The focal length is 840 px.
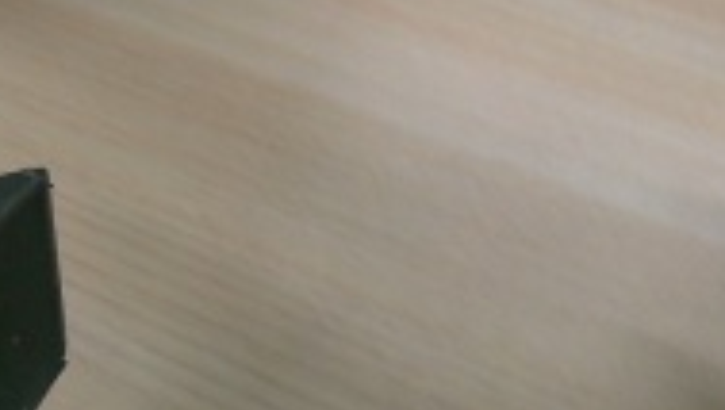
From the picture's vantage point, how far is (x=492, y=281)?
0.397 feet

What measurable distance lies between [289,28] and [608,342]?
0.073m

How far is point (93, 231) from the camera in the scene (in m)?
0.130

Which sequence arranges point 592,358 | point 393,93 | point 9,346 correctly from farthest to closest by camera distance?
point 393,93 > point 592,358 > point 9,346

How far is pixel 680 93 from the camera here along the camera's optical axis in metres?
0.131

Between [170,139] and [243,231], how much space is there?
2.1cm

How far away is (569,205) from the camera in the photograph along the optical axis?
0.125m

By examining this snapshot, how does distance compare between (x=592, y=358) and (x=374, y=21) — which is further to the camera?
(x=374, y=21)

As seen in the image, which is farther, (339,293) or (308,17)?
(308,17)

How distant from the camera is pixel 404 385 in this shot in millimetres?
116

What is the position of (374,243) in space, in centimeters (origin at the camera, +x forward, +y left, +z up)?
(12.5, -0.2, -0.5)

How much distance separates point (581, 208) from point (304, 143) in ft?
0.144

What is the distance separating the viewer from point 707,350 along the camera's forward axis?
11.4cm

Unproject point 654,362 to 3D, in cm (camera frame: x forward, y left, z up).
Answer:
(11.4, -3.9, -2.1)

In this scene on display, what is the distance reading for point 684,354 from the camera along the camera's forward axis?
114mm

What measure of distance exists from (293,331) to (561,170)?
47mm

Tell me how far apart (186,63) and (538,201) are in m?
0.064

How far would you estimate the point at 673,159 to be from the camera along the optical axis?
0.127 m

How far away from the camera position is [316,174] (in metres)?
0.131

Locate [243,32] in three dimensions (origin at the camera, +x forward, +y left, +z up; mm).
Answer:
(144, 21, 30)

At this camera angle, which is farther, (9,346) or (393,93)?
(393,93)

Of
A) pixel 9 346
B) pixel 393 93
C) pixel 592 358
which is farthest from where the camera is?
pixel 393 93

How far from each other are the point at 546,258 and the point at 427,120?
2.9 centimetres
